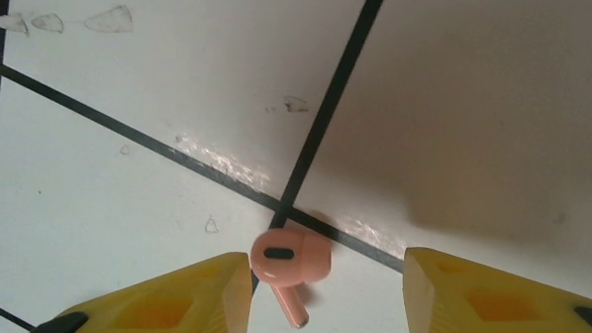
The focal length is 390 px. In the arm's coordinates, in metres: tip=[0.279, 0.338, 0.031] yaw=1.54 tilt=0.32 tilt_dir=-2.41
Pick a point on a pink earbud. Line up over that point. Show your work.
Pink earbud: pixel (289, 258)
Where the gripper would land: (338, 233)
Error right in the image ≈ -0.011 m
Error up in the image ≈ -0.001 m
Image right, in the arm's axes = (cos(yaw), sin(yaw)) = (cos(1.54), sin(1.54)) = (0.031, 1.000)
Image up, in the arm's axes = (-sin(yaw), cos(yaw)) = (-1.000, 0.031)
Move = error right × image right + error up × image up = -0.011 × (0.031, 1.000) + (-0.001) × (-1.000, 0.031) = (0.001, -0.011) m
Goal = tip + move = (0.279, 0.338) + (0.001, -0.011) = (0.280, 0.327) m
Distance to move = √(0.001² + (-0.011)²) = 0.011 m
Lined up before the move (within 0.02 m)? 0.011 < 0.02, so yes
